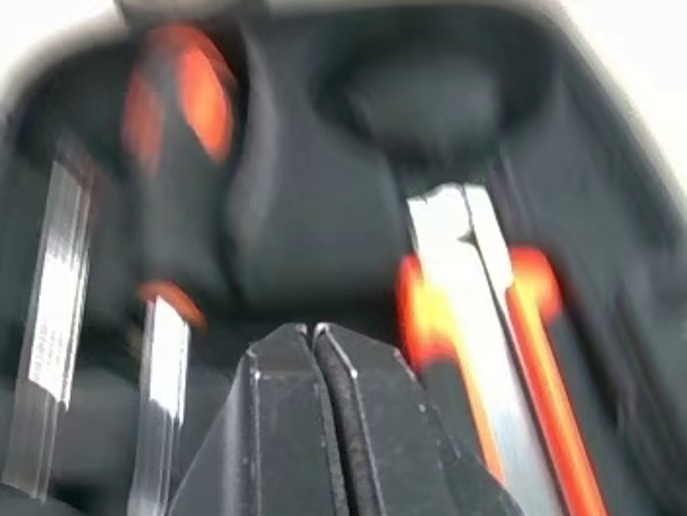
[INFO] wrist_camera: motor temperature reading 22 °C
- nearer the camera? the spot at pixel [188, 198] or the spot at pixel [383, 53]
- The spot at pixel [188, 198]
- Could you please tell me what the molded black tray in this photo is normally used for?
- Holding and organizing tools
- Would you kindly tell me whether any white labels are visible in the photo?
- Yes, there are white labels on the items at the left.
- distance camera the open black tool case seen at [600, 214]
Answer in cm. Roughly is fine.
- 16 cm
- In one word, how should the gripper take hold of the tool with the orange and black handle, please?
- Firmly
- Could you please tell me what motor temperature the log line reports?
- The log line reports a motor temperature of 22 °C.
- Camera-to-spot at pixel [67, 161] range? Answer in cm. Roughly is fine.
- 19 cm
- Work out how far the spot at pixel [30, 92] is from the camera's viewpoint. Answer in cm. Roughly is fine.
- 19 cm
